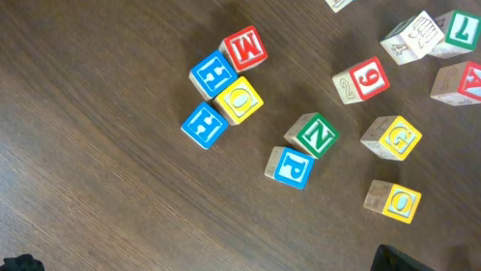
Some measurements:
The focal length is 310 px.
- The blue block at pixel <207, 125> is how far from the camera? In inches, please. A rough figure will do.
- 11 inches.
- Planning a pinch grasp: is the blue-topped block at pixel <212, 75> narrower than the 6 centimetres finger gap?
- Yes.
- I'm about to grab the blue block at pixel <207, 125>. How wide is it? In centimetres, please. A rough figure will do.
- 3 centimetres.
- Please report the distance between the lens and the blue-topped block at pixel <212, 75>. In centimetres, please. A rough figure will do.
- 27 centimetres.
